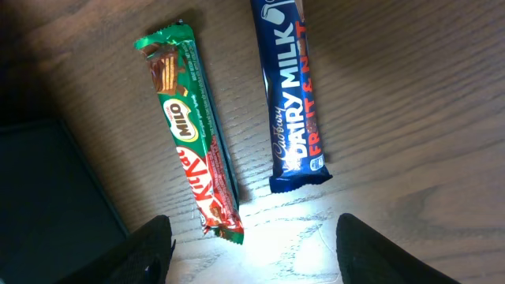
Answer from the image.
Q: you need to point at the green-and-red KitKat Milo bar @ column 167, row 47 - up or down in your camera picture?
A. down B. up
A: B
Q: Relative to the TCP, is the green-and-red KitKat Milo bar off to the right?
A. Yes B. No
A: B
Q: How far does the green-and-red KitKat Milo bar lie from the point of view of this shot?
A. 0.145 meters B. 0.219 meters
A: A
